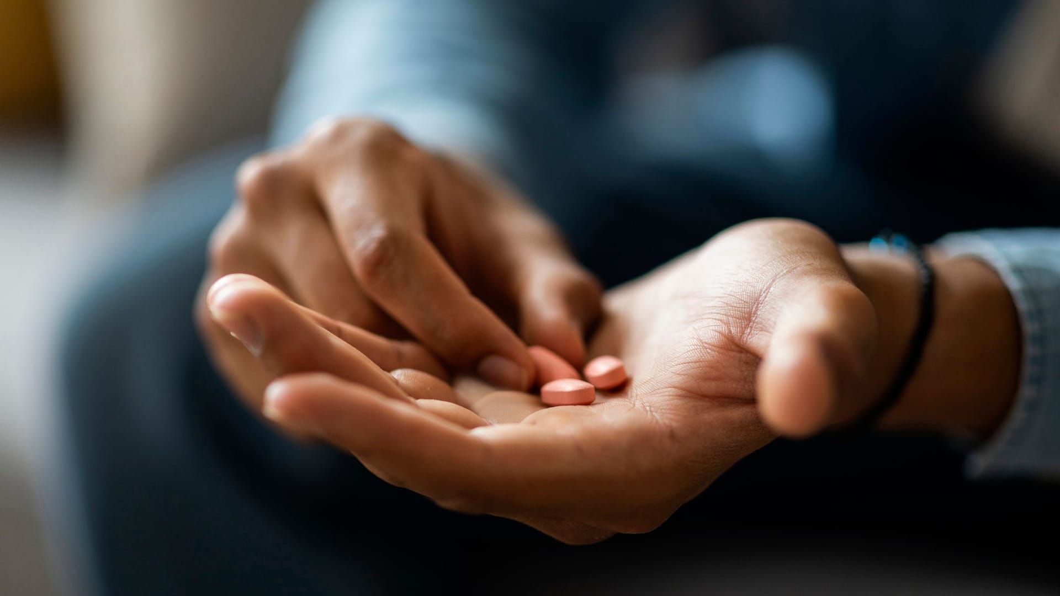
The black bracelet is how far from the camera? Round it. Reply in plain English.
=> Roughly 37 centimetres.
